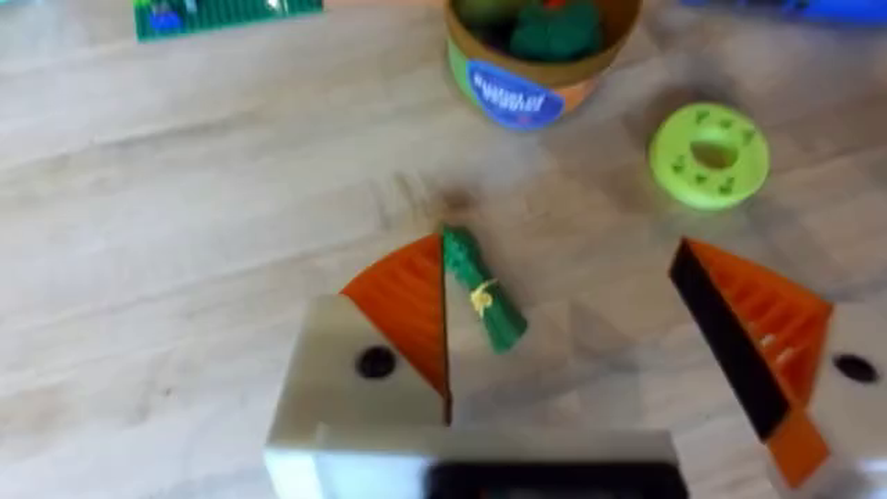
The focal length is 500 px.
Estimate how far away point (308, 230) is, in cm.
39.9
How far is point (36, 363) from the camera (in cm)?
35.8
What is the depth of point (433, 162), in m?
0.426
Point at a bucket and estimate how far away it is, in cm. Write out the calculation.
Location: (524, 92)
Endpoints: (449, 65), (610, 65)
Apparent span = 610 - 449 = 161 px
Actual span ≈ 12.1 cm
Depth = focal length * actual span / apparent span = 500 * 12.1 / 161 = 37.6 cm
